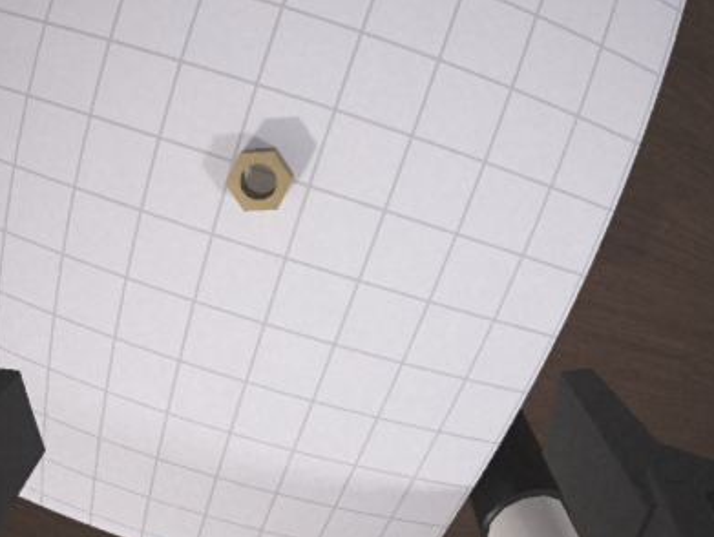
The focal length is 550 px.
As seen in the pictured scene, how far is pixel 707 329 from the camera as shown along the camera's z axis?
1298 mm

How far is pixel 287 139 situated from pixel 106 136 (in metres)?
0.13

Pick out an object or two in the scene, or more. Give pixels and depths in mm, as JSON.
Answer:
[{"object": "nut", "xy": [251, 196], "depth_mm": 359}]

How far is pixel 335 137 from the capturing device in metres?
0.36

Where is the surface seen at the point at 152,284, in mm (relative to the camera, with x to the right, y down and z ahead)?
(-152, 14, 394)

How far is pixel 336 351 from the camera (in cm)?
42.0

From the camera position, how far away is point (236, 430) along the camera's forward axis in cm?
44.3

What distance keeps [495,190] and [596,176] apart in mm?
80

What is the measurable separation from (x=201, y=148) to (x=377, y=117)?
12.1cm

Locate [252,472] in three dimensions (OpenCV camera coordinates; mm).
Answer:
(-89, 180, 460)

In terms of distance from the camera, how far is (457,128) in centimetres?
36.4

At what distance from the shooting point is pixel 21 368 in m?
0.42

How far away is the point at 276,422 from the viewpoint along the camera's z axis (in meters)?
0.44

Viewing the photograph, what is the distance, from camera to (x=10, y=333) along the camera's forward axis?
405 millimetres
